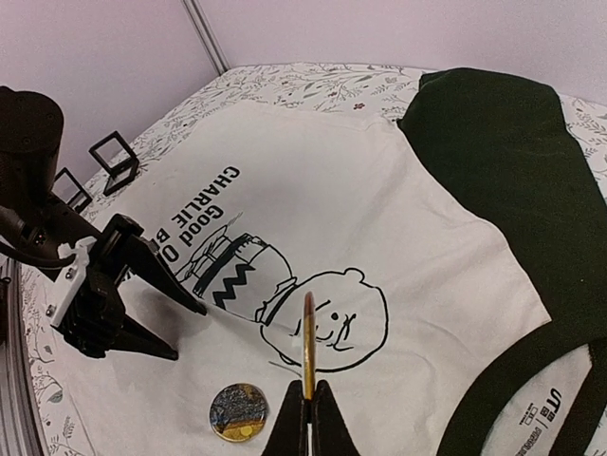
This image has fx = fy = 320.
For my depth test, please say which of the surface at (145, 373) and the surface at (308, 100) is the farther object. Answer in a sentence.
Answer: The surface at (308, 100) is the more distant one.
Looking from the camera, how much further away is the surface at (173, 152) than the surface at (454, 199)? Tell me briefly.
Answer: 26.0 centimeters.
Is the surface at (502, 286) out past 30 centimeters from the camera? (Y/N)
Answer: N
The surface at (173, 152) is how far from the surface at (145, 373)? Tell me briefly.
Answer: About 38.9 centimeters, straight-line.
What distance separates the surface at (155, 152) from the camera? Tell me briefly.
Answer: Approximately 55.8 centimeters.
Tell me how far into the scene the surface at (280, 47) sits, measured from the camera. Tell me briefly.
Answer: Roughly 62.7 centimeters from the viewpoint.
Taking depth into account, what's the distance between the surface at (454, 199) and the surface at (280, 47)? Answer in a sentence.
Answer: That's roughly 55.0 centimeters.
